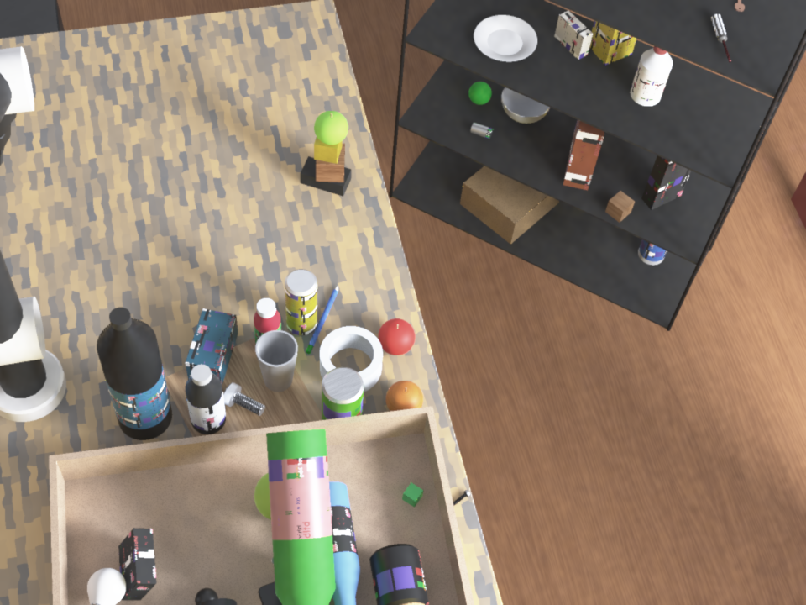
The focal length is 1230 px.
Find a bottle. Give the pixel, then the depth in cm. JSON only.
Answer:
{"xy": [205, 401], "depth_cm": 191.5}

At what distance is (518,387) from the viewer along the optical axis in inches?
117.69

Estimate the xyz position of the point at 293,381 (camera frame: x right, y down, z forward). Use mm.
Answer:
(-184, 133, 2069)

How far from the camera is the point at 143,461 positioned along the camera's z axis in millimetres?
1940

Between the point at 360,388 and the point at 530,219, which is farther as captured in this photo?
the point at 530,219

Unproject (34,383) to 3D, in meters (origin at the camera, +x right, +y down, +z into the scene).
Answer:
(-0.587, 0.129, 1.969)

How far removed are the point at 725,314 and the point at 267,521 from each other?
1.619 m

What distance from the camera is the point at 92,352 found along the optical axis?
6.816 ft

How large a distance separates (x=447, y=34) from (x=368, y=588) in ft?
4.601

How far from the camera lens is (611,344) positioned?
3070 millimetres

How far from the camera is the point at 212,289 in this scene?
2.159 m

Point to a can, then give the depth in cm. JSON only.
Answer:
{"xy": [300, 302], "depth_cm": 202.4}

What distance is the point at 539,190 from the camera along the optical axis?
2946 mm

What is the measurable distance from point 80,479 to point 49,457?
0.081m

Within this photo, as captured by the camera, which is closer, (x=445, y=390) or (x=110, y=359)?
(x=110, y=359)

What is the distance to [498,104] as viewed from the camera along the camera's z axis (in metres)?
3.083

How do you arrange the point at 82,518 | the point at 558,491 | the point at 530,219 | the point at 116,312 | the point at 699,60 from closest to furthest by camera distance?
the point at 116,312 < the point at 82,518 < the point at 699,60 < the point at 558,491 < the point at 530,219

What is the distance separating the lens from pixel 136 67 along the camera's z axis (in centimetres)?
242.3

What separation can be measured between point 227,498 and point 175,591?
6.55 inches
